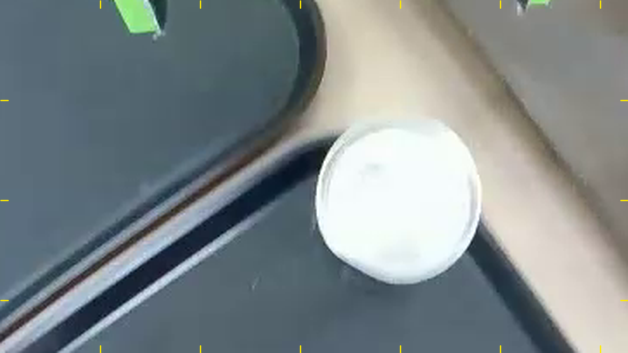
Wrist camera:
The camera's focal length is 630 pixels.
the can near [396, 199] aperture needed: 5 cm
